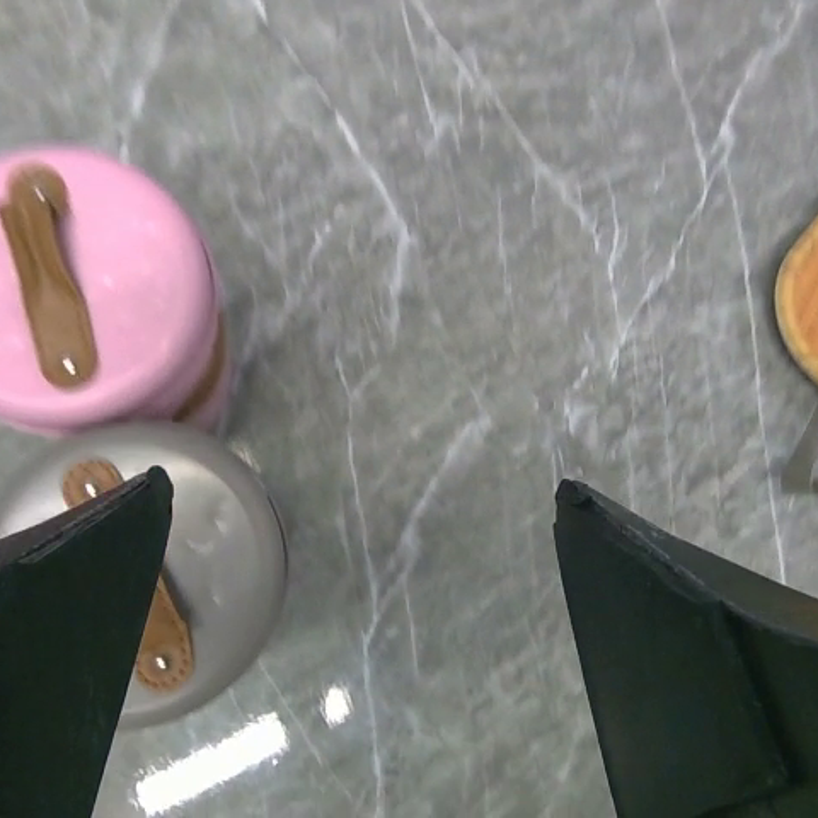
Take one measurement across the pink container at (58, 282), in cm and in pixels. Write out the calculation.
Actual size ≈ 10.7 cm
Edge pixels: (59, 146), (69, 432)
Apparent size = √((69 - 59)² + (432 - 146)²) = 286 px
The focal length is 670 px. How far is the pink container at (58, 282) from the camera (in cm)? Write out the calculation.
Depth = focal length · actual size / apparent size = 670 · 10.7 / 286 = 25.1 cm
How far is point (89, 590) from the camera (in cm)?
11.0
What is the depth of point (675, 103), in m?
0.490
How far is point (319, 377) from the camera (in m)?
0.415
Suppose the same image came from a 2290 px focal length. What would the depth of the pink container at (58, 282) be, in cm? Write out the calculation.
Depth = focal length · actual size / apparent size = 2290 · 10.7 / 286 = 85.7 cm
